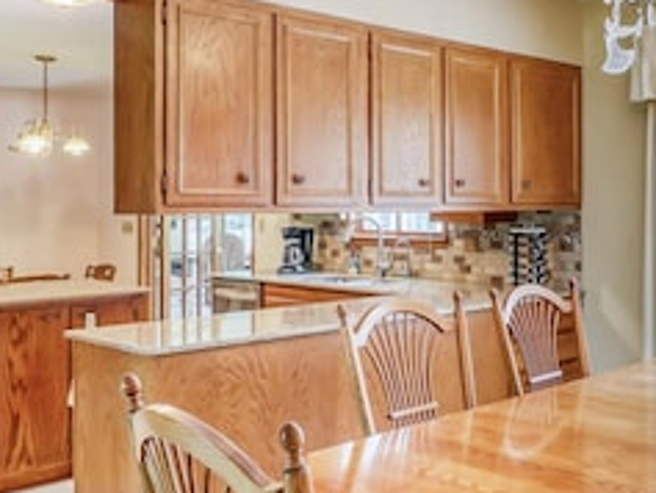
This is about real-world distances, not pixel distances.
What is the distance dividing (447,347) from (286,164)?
109 cm

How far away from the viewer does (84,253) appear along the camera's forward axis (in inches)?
345

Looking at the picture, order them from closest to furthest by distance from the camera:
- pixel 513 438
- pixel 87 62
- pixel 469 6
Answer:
pixel 513 438, pixel 469 6, pixel 87 62

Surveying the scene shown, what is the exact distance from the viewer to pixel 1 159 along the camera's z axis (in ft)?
27.5

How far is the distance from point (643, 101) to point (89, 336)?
2728mm

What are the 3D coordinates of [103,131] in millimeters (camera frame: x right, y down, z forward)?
(-1983, -1082, 8604)

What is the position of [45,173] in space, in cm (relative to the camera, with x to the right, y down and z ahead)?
(-246, -68, 856)

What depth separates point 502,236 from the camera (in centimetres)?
472

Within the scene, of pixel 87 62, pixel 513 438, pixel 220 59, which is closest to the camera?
pixel 513 438

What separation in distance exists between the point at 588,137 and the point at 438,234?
1.16m

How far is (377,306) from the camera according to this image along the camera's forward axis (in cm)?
245

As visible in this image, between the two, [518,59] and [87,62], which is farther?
[87,62]

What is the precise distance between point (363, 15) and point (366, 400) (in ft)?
6.41

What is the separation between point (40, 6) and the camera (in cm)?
487

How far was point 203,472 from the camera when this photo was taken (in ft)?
4.21

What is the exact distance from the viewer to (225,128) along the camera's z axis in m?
3.29

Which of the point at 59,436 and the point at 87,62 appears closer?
the point at 59,436

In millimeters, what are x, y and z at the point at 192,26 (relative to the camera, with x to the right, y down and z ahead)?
(-450, -788, 3196)

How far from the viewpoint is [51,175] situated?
858cm

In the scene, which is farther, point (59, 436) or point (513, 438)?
point (59, 436)

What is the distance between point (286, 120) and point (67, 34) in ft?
8.73

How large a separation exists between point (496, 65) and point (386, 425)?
7.30 ft

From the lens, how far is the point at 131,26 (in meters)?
3.26
